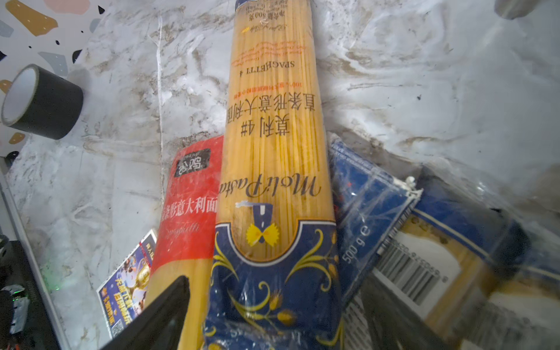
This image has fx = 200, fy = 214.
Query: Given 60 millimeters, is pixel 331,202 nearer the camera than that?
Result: no
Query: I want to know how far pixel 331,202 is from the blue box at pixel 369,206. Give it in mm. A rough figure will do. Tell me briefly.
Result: Just about 22 millimeters.
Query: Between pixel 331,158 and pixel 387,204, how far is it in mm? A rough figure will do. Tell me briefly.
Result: Around 43 millimeters.
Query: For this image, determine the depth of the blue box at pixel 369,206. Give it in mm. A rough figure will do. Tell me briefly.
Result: About 117 millimeters from the camera.
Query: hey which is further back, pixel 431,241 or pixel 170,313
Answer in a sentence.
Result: Pixel 431,241 is deeper.
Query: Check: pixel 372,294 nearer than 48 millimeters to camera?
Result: no
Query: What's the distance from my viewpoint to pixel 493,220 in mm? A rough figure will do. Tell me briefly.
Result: Around 101 millimeters.
